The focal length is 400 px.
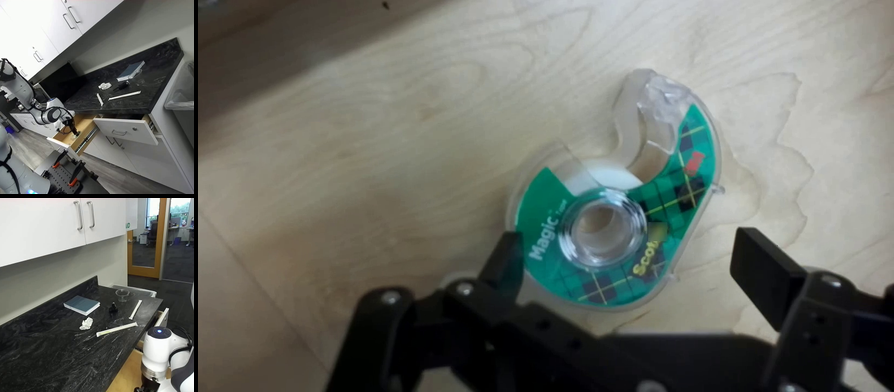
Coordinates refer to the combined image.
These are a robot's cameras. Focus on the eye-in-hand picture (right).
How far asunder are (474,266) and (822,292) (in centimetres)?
13.0

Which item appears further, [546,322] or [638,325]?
[638,325]

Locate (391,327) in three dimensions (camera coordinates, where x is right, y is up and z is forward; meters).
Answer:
(-0.037, -0.031, 0.095)

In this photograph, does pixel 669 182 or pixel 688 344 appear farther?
pixel 669 182

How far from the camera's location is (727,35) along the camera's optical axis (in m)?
0.163

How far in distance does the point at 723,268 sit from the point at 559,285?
8.8 cm

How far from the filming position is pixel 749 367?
0.279 ft

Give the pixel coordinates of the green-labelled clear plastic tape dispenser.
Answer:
[613, 280]

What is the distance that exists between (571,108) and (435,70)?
0.055 metres

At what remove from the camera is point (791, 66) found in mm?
170

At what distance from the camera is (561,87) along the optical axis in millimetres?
161

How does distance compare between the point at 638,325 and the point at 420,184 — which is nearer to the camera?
the point at 420,184

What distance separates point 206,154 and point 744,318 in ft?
0.828

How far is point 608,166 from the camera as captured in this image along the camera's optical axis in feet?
0.542

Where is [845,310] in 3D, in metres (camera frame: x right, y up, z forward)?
(0.071, -0.027, 0.096)

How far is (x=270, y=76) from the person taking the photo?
0.148m

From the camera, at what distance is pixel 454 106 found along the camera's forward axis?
0.520 feet

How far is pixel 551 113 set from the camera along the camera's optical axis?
0.538 ft
